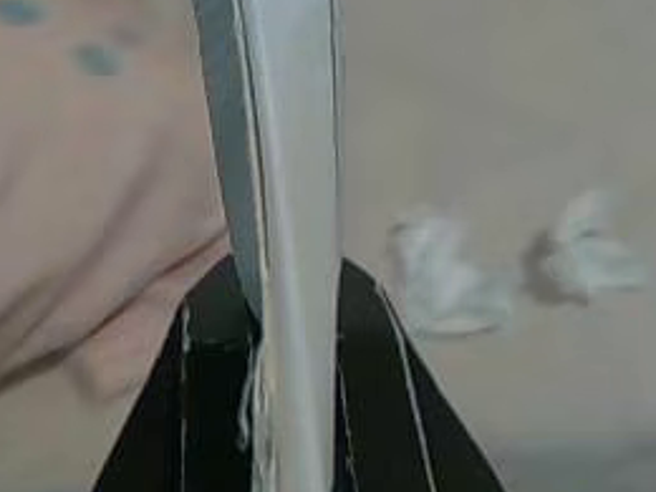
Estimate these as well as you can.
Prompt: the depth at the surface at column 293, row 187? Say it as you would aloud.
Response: Eight centimetres

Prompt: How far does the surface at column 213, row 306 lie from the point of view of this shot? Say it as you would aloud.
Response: Nine centimetres

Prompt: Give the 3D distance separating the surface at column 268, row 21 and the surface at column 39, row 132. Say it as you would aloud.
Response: Thirty-nine centimetres

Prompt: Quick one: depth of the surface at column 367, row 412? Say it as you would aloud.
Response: Eight centimetres

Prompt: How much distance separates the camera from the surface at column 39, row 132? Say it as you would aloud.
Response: Forty-five centimetres

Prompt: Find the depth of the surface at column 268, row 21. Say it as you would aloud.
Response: Nine centimetres

